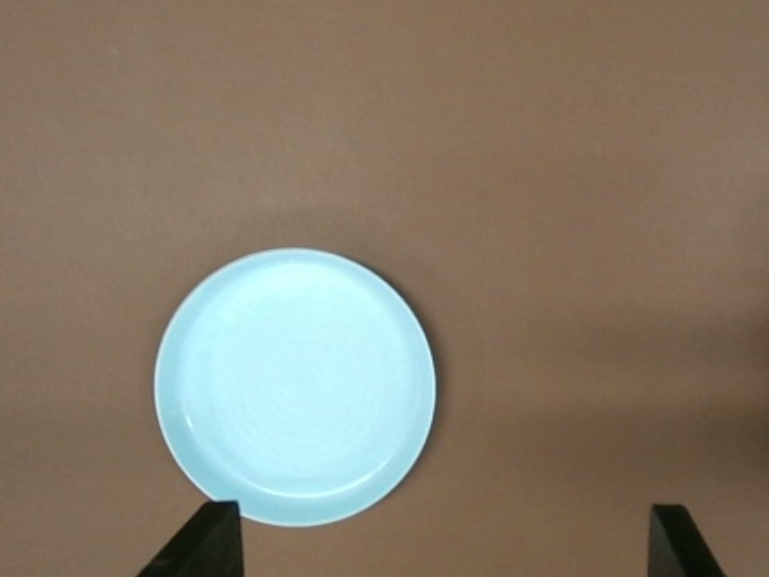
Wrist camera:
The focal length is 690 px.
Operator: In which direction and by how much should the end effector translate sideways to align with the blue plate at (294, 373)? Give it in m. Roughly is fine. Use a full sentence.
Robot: With respect to the gripper tips, the lateral displacement of the blue plate at (294, 373) is 0.12 m to the left.
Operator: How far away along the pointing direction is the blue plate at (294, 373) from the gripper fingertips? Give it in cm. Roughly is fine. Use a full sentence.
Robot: Projected onto the approach axis, the distance from the fingertips to the blue plate at (294, 373) comes to 31 cm.
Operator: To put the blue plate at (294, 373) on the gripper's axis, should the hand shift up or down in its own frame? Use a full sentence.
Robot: In the gripper's frame, the vertical direction toward the blue plate at (294, 373) is down.
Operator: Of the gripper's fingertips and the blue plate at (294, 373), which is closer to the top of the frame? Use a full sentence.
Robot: The blue plate at (294, 373) is closer to the top edge than the gripper's fingertips.
